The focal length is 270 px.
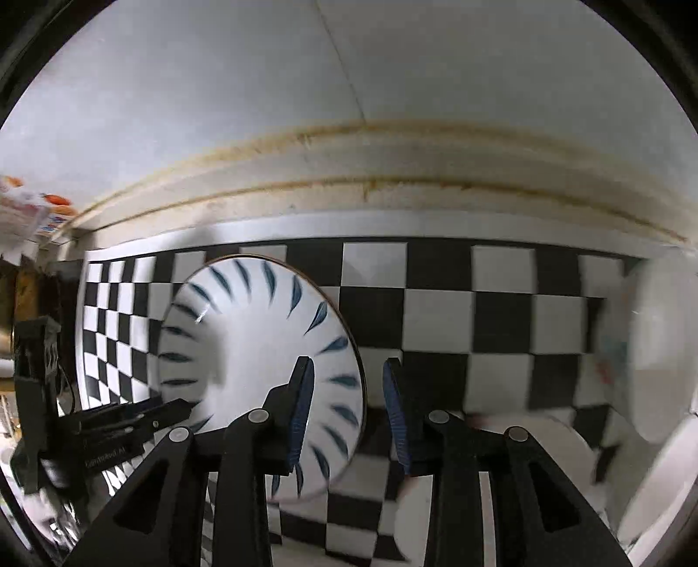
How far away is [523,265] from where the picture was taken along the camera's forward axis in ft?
0.48

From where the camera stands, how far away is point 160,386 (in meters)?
0.20

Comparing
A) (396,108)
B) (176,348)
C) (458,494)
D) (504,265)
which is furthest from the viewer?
(176,348)

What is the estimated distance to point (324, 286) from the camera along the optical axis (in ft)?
0.58

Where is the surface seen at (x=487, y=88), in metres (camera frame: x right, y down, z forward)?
(0.066, -0.099, 0.086)

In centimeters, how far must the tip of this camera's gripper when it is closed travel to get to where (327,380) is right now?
3.8

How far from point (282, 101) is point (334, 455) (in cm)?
21.5

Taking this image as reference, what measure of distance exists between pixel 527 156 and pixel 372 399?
18.0 cm

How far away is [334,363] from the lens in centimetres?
15.8

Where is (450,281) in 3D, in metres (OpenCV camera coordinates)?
(0.063, -0.008, 0.157)

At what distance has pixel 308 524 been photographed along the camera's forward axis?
167 millimetres

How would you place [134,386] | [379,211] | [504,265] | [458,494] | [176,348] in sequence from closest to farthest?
1. [458,494]
2. [504,265]
3. [379,211]
4. [176,348]
5. [134,386]

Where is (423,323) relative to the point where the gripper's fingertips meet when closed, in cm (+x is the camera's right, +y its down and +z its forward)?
(4.5, -1.9, 3.1)

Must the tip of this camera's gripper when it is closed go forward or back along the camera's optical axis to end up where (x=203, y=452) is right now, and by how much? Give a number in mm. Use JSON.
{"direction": "back", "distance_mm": 70}

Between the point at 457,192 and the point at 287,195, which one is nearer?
the point at 457,192

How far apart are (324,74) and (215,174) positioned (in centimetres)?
12.4

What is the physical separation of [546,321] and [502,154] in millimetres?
107

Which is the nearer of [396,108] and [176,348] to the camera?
[396,108]

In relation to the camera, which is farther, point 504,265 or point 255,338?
point 255,338

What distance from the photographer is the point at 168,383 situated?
0.645 ft

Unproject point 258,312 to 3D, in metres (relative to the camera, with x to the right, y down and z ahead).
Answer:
(-0.063, 0.012, 0.183)

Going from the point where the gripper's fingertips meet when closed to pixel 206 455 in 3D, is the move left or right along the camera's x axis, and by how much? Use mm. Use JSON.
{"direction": "left", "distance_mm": 41}

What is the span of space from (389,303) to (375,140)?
0.10 meters

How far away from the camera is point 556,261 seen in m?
0.14

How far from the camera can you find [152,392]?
222 mm

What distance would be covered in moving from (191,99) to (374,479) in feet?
0.89

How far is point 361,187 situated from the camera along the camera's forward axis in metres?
0.18
